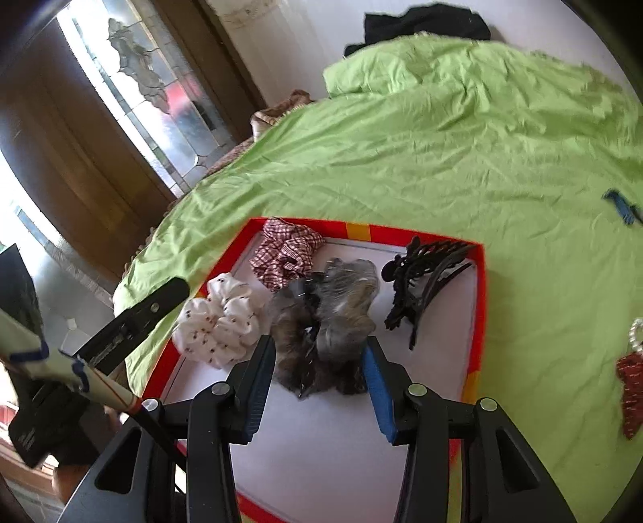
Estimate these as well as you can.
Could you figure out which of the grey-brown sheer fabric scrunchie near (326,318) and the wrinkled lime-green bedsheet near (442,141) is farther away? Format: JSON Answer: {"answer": "wrinkled lime-green bedsheet"}
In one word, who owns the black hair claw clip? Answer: Unknown
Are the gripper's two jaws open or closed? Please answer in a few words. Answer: Open, with a gap between them
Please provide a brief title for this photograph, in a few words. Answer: Hair Accessories on a Bed
